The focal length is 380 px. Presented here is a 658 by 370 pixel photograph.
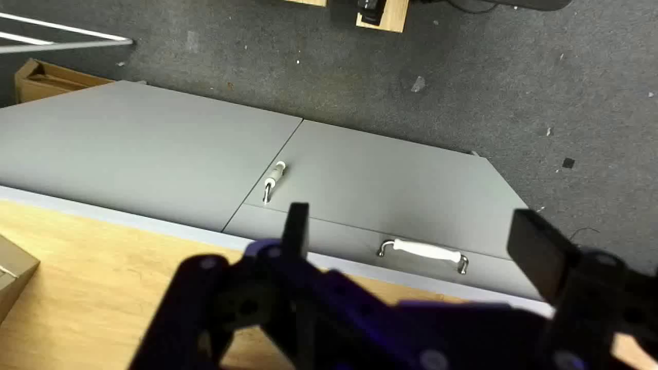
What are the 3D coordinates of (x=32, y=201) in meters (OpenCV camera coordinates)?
(-0.363, 0.019, 0.459)

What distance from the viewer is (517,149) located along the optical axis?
4.485 ft

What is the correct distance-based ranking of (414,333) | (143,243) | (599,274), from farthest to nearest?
(143,243)
(599,274)
(414,333)

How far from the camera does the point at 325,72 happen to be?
52.29 inches

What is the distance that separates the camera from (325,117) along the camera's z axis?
1377mm

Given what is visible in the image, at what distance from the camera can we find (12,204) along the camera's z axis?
0.453m

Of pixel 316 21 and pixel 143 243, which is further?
pixel 316 21

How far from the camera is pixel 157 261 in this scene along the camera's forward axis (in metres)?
0.471

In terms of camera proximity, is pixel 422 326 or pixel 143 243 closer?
pixel 422 326

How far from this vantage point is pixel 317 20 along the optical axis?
1.278 m

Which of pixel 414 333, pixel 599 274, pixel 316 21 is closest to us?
pixel 414 333

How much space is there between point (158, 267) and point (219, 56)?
1052 mm

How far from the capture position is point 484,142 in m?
1.368

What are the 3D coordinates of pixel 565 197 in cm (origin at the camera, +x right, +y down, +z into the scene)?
(87.3, 4.2, 141.2)

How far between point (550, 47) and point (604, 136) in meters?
0.381

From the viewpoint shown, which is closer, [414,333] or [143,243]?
[414,333]

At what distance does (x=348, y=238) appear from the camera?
0.580 meters

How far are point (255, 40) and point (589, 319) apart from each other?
1.382 m

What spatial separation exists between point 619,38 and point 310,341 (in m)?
1.567

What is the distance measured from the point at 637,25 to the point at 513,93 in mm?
416

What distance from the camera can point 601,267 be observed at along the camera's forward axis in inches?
4.37

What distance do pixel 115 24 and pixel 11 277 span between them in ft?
3.931

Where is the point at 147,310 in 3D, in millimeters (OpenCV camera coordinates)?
(-242, 163, 495)
